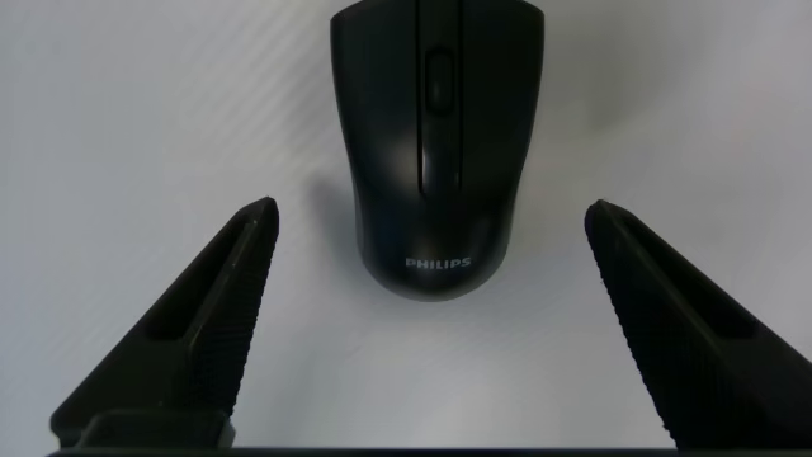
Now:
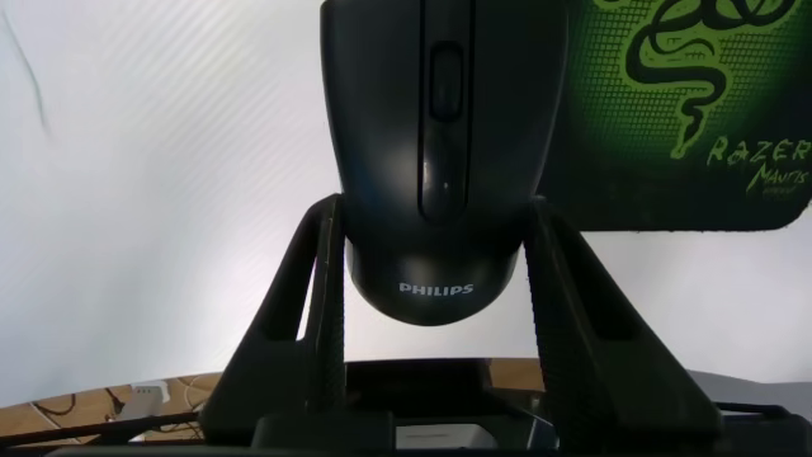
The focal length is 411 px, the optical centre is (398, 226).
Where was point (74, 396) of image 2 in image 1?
out of view
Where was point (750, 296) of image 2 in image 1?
out of view
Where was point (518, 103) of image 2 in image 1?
on the gripper
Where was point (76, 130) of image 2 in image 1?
hidden
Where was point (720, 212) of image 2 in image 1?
out of view
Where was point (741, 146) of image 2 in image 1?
out of view
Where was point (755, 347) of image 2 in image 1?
out of view
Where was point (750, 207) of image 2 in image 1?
out of view
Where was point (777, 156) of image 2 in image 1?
out of view
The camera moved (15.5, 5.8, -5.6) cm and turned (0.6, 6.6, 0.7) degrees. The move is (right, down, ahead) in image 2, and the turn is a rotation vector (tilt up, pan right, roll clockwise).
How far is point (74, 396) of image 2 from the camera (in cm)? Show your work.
Match in image 1: out of view, so can't triangulate
Depth: about 30.8 cm
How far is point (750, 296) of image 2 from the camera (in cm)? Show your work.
Match in image 1: out of view, so can't triangulate
Depth: about 33.1 cm
